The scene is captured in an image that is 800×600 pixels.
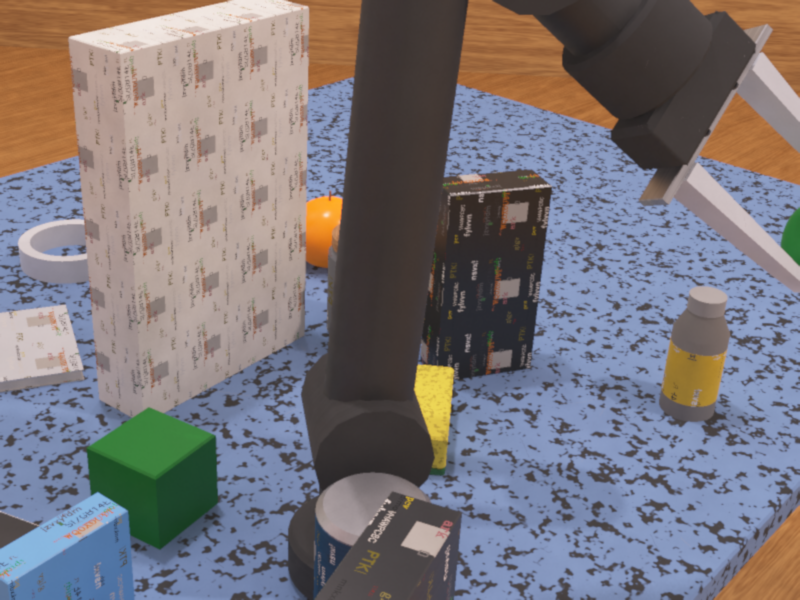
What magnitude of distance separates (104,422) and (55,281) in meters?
0.252

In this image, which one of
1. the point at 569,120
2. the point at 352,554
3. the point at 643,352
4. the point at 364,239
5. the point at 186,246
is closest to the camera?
the point at 352,554

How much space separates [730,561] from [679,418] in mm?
171

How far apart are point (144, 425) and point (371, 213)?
27.3 cm

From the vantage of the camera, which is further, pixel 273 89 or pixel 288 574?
pixel 273 89

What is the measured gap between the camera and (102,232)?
0.851 m

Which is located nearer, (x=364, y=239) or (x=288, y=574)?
(x=364, y=239)

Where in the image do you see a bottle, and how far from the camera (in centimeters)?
(696, 357), 92.3 centimeters

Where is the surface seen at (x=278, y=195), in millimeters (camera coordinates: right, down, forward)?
(-100, -86, 949)

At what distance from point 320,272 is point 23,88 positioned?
9.977 ft

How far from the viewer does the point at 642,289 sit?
1162mm

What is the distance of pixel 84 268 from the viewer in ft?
3.640

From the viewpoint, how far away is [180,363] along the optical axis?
3.013ft

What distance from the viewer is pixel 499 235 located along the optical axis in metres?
0.936

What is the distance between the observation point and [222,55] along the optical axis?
0.845 m

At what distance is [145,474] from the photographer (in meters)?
0.752

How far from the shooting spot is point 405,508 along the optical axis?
0.542 metres

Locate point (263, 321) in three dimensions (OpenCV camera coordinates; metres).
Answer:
(-0.117, 0.018, 0.988)
